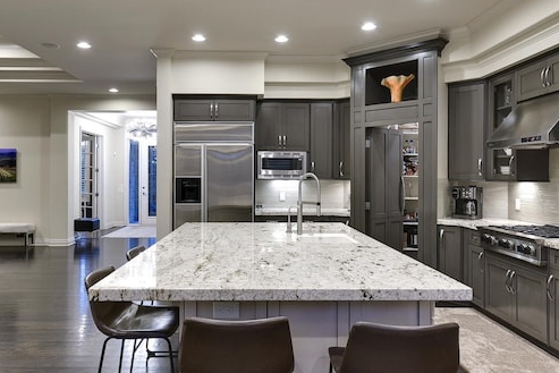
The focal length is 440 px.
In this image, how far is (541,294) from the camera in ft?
11.5

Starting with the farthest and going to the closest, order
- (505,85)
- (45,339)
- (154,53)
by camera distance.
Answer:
1. (154,53)
2. (505,85)
3. (45,339)

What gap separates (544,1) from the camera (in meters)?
3.73

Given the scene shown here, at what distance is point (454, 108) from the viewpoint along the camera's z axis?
5.13m

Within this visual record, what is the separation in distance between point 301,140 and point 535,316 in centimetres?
357

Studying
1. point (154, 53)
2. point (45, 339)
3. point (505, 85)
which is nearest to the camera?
point (45, 339)

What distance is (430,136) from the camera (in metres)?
4.98

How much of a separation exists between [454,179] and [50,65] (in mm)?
5959

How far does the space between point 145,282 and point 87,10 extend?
11.5ft

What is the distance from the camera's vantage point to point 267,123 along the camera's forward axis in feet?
20.3

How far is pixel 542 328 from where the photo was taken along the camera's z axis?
349 centimetres

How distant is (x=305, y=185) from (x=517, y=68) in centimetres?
304

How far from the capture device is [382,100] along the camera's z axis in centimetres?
570

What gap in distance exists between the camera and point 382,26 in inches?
189

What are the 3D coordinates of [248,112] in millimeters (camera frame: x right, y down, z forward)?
(-400, -956, 5775)

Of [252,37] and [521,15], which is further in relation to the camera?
[252,37]

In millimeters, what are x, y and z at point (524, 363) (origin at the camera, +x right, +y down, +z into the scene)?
(1790, 1295, 3288)

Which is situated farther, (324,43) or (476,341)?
(324,43)

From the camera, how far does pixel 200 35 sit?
500 cm

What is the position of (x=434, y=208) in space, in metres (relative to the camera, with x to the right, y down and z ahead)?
(1.71, 0.24, 4.95)

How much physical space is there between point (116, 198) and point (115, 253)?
4.28 metres

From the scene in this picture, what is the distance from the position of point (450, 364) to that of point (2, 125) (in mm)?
9361
